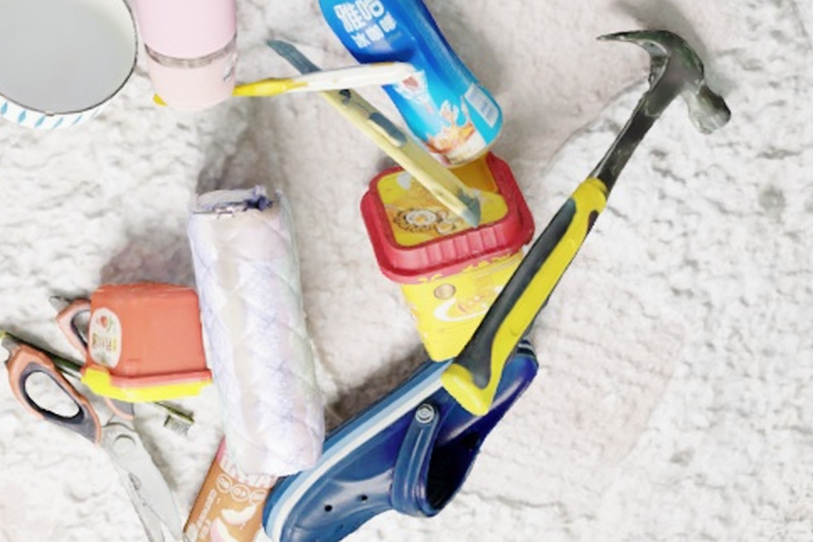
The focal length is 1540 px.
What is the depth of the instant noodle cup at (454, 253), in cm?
114.1
